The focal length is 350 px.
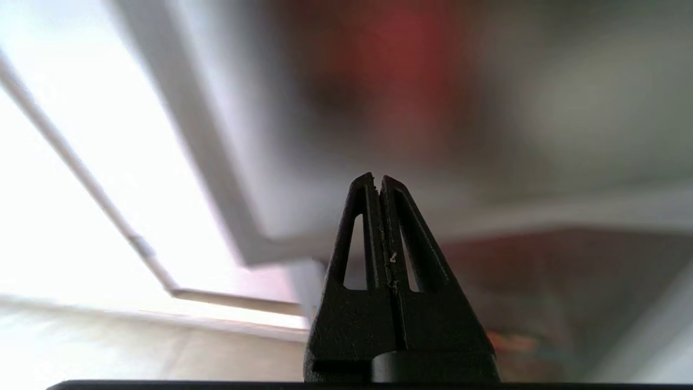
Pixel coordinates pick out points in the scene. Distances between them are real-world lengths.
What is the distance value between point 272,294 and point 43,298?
1.145 meters

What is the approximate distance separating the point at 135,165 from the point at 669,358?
1.172 metres

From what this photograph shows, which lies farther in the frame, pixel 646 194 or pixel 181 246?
pixel 181 246

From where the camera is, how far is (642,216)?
43.1cm

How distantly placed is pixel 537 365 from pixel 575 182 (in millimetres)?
477

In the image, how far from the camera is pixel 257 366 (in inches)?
49.27

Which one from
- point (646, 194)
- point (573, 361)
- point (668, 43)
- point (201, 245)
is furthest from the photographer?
point (201, 245)

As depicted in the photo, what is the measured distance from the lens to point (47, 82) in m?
0.764

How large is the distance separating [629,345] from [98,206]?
128.2cm

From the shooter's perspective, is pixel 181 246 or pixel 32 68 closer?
pixel 32 68

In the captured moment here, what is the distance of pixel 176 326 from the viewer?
1398 mm

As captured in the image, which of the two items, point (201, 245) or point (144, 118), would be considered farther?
point (201, 245)

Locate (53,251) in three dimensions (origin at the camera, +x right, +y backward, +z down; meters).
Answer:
(-1.042, -1.232, 0.199)

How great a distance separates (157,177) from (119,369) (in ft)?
2.862

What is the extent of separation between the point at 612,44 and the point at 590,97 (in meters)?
0.053

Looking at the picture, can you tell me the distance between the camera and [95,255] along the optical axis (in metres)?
1.186

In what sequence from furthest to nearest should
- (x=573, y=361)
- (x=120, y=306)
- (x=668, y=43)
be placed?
1. (x=120, y=306)
2. (x=573, y=361)
3. (x=668, y=43)

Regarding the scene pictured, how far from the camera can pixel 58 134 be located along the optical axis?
860 mm

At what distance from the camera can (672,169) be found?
398mm

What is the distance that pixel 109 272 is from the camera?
1252mm

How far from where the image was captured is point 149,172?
0.889 metres

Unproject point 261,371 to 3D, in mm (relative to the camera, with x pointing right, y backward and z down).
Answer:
(-307, -1238, 624)

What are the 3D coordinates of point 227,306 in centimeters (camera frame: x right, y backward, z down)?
(-43.0, -124.8, 39.6)
